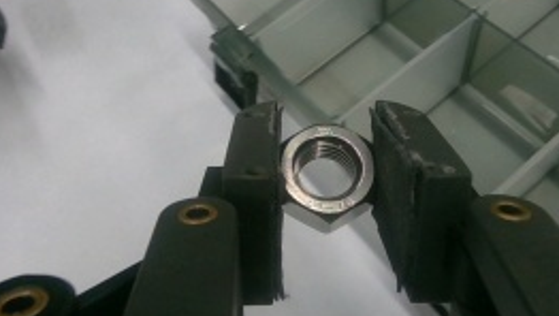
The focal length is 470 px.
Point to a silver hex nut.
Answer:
(329, 169)

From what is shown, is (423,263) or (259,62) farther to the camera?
(259,62)

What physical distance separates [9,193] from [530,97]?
0.223 metres

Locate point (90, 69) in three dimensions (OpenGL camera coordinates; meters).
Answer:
(-0.097, 0.046, -0.241)

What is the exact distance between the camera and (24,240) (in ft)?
0.669

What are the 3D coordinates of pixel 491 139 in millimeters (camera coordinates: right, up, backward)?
(83, 7, -178)

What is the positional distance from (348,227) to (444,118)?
2.34 inches

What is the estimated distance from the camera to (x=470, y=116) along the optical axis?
0.184m

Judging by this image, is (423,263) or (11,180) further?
(11,180)

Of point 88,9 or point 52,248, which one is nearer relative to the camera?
point 52,248

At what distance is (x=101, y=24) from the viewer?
9.98 inches

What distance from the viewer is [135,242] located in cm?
19.2

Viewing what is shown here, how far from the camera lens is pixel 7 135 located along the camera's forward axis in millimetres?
233

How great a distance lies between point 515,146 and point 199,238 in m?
0.149

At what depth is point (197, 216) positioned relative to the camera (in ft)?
0.243

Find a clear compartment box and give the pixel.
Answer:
(528,39)

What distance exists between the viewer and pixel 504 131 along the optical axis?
178 mm

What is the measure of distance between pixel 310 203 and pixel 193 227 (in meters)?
0.027

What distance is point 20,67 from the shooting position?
25.3cm
